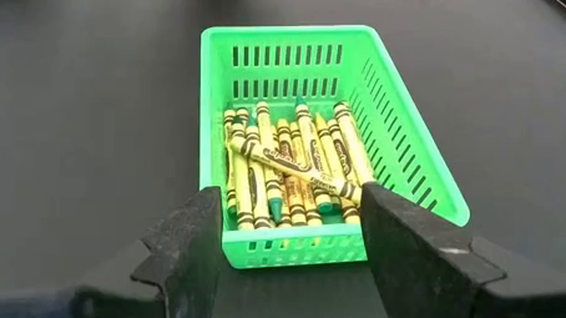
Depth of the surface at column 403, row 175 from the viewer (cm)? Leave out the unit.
22.2
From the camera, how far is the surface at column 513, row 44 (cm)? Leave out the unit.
37.8
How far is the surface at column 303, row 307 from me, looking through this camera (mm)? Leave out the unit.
204
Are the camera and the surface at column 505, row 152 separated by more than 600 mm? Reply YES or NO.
NO
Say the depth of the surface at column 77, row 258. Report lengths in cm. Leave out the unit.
20.8
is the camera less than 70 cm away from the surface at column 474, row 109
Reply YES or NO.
YES
